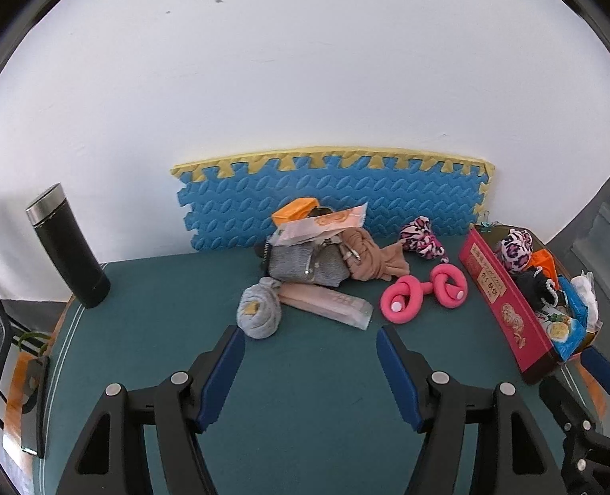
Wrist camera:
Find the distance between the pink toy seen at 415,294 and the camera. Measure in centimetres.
Estimated at 24.7 centimetres.
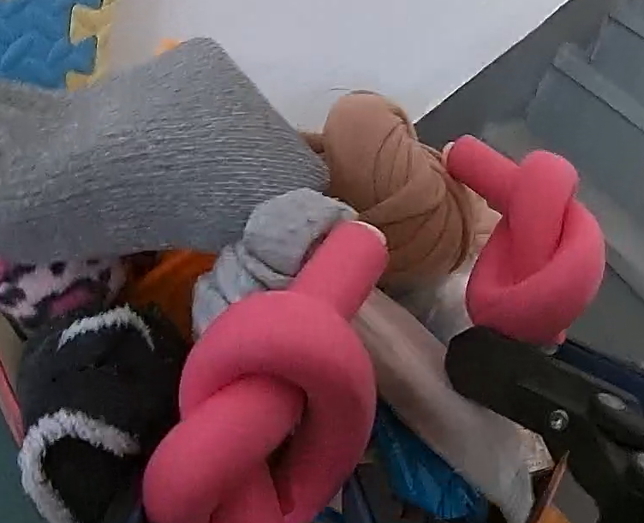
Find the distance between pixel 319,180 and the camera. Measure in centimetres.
Estimated at 14.2 centimetres.
